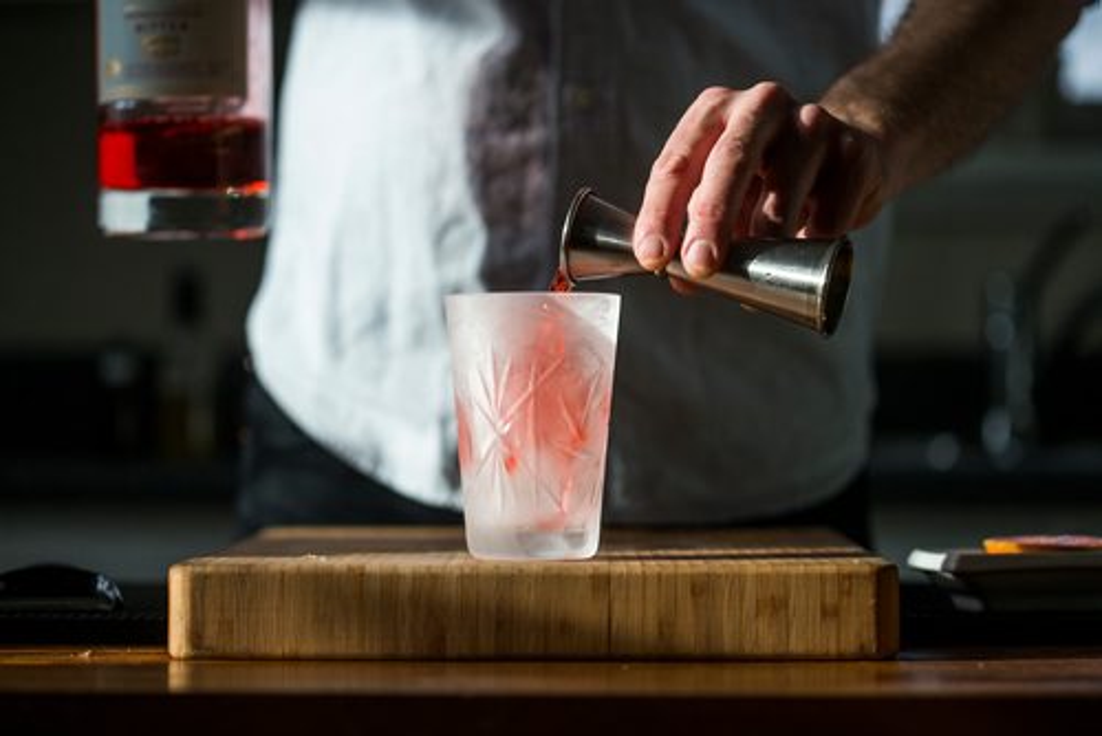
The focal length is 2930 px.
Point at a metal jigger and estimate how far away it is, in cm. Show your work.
Pixel: (739, 276)
Endpoints: (563, 234), (847, 289)
Apparent size = √((847 − 563)² + (289 − 234)²) = 289 px
Actual size ≈ 11.9 cm
Depth = focal length × actual size / apparent size = 2930 × 11.9 / 289 = 120.6 cm
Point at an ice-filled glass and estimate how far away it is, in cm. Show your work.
Pixel: (532, 419)
Endpoints: (532, 558), (534, 291)
Apparent size = √((534 − 532)² + (558 − 291)²) = 267 px
Actual size ≈ 11.2 cm
Depth = focal length × actual size / apparent size = 2930 × 11.2 / 267 = 122.9 cm
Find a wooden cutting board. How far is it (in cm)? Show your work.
Pixel: (534, 600)
Endpoints: (170, 600), (898, 600)
Apparent size = 898 − 170 = 728 px
Actual size ≈ 29.2 cm
Depth = focal length × actual size / apparent size = 2930 × 29.2 / 728 = 117.5 cm
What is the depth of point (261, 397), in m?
1.603
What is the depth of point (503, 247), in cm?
153.7
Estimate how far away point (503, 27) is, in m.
1.537
